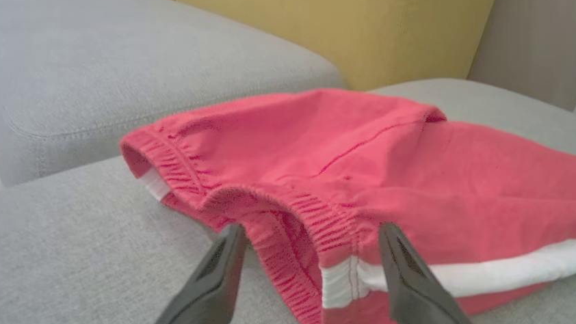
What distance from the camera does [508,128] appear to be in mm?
349

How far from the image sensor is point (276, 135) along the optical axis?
0.216 meters

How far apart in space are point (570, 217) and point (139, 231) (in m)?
0.256

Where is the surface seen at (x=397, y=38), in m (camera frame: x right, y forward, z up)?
(0.202, 0.632, 0.225)

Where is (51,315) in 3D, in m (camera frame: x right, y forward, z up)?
(-0.107, 0.147, -0.069)

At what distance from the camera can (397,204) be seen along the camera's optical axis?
5.66 inches

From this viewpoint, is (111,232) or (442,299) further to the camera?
(111,232)

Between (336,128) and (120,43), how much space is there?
523 mm

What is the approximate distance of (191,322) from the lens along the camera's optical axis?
0.226 feet

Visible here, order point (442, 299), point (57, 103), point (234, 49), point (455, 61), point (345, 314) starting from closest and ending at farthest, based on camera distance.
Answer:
1. point (442, 299)
2. point (345, 314)
3. point (57, 103)
4. point (234, 49)
5. point (455, 61)

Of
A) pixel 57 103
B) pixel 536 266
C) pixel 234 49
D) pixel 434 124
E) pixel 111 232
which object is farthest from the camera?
pixel 234 49

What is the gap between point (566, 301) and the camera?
161 millimetres

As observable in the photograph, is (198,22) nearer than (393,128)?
No

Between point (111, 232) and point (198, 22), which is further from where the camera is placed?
point (198, 22)

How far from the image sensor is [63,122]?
1.375 feet

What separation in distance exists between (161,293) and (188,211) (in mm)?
58

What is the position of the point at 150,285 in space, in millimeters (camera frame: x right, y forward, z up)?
(-68, 162, -61)

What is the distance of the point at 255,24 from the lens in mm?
968

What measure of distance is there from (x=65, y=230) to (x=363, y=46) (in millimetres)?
610

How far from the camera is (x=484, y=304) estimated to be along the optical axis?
15.2 cm

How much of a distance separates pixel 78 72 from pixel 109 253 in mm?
411

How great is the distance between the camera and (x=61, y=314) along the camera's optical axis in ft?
0.485

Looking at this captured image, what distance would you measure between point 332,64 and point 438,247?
0.600 m
